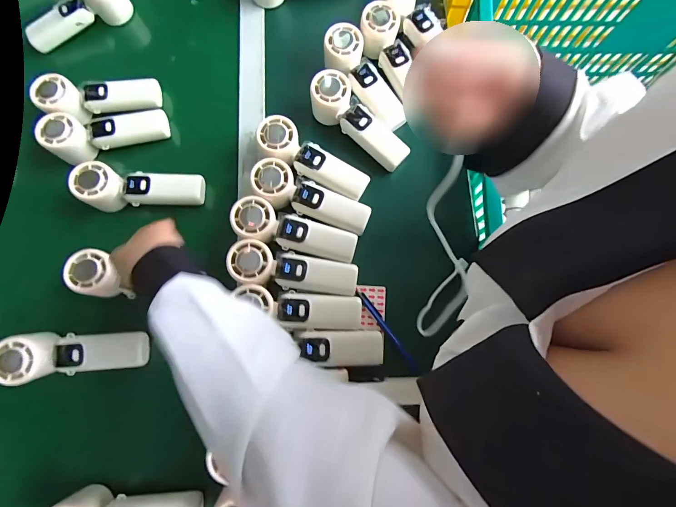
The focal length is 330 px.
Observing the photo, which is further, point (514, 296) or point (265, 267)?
point (265, 267)

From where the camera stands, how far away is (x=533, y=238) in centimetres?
20.6

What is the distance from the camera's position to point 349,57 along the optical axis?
485 mm

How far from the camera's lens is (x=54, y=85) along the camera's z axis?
0.485 m

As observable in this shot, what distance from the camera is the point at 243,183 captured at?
1.638 ft

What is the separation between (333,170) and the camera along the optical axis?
466 millimetres

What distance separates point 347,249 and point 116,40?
1.849 ft

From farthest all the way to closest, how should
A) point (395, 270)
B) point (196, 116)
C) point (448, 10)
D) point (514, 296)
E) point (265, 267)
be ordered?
point (448, 10) > point (196, 116) > point (395, 270) > point (265, 267) > point (514, 296)

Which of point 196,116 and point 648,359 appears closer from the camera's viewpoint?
point 648,359

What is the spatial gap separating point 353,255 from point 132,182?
0.326m

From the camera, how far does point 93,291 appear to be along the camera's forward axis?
0.423m

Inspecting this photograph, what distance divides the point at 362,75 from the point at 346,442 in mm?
466

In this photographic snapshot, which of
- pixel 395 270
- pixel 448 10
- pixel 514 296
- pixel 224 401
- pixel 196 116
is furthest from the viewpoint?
pixel 448 10

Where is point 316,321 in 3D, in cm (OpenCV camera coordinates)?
(-2.8, 8.7, 42.7)

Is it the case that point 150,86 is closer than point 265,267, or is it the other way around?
point 265,267

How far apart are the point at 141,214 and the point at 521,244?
505 millimetres

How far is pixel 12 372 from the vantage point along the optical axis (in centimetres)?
40.3

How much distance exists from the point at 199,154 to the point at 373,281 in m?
0.336

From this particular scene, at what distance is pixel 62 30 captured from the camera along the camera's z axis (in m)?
0.539

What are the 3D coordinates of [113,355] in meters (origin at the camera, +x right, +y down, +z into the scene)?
(-0.291, 0.132, 0.434)

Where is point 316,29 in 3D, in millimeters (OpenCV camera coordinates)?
(-36, -378, 565)

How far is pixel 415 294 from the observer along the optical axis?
463mm

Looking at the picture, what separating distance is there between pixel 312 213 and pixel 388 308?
0.542ft
